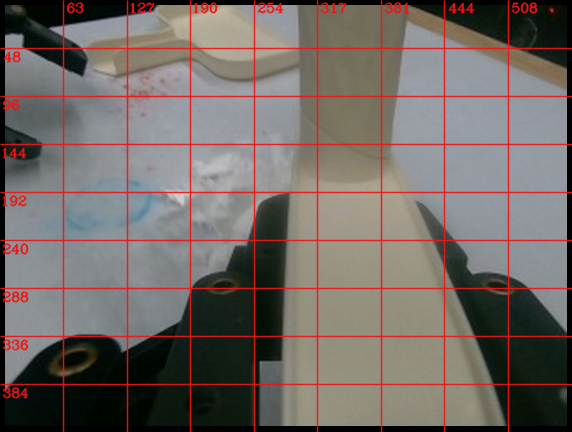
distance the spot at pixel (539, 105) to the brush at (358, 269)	337 millimetres
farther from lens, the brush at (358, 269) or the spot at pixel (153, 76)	the spot at pixel (153, 76)
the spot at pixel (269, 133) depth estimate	284 millimetres
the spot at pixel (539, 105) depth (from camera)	320 millimetres
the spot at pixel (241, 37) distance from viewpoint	402 millimetres
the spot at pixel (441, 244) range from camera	85 millimetres
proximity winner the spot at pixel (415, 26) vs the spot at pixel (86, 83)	the spot at pixel (86, 83)
